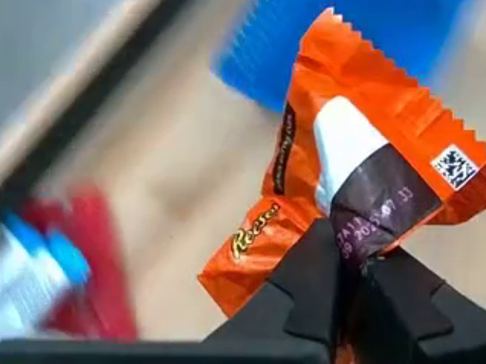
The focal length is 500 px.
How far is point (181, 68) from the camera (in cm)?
34.5
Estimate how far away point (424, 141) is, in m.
0.094
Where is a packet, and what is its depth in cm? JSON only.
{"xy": [381, 167], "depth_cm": 9.3}
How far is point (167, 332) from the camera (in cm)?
32.4
